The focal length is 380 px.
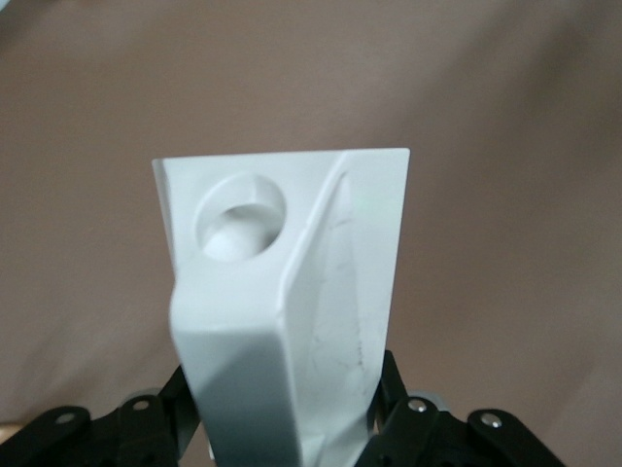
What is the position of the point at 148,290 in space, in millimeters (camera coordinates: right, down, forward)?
(-193, 61, 436)

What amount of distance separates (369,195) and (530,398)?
0.537m

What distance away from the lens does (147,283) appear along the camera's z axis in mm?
436

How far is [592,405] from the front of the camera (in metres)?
0.538

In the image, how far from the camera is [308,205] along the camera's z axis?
0.119 meters

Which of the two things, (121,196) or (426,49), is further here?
(426,49)

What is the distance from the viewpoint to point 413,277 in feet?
1.619

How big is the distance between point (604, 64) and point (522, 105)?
6.02 inches

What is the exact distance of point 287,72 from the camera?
46.8cm

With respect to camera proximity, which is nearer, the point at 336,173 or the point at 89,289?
the point at 336,173

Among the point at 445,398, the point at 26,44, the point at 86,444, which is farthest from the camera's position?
the point at 445,398

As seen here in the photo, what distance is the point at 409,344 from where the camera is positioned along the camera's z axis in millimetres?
491

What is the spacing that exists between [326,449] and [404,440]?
0.079 metres

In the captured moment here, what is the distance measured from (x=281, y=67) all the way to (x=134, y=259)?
29.1cm

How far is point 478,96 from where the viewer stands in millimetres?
513

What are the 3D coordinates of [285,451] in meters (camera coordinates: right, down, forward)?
(-0.010, 0.075, 0.130)

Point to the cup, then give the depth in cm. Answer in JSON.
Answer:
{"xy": [293, 293], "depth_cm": 10.9}

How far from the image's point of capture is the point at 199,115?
0.449m
